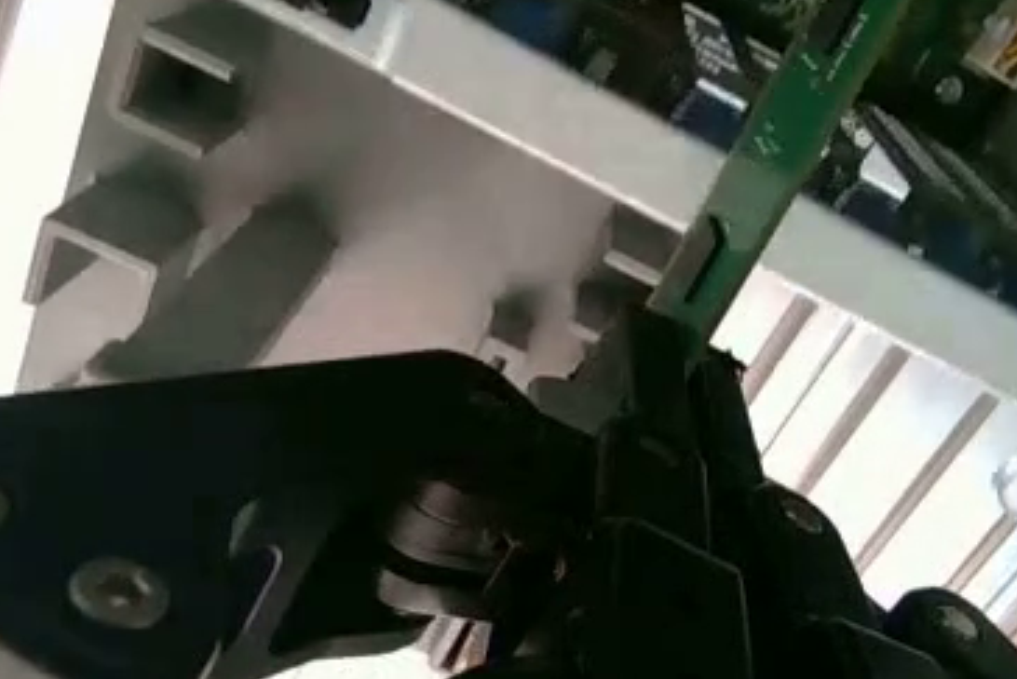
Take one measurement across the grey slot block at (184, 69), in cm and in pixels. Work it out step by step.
Physical span ≈ 3.8 cm
Opposite edges: (138, 46), (248, 101)
Span in the image = √((248 - 138)² + (101 - 46)²) = 123 px
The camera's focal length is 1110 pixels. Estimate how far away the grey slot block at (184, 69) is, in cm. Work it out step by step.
Depth = focal length · physical span / span in the image = 1110 · 3.8 / 123 = 34.3 cm
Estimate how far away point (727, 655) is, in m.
0.091
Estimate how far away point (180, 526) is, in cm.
8.2
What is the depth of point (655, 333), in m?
0.156
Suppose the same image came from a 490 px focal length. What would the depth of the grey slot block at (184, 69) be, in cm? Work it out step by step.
Depth = focal length · physical span / span in the image = 490 · 3.8 / 123 = 15.1 cm
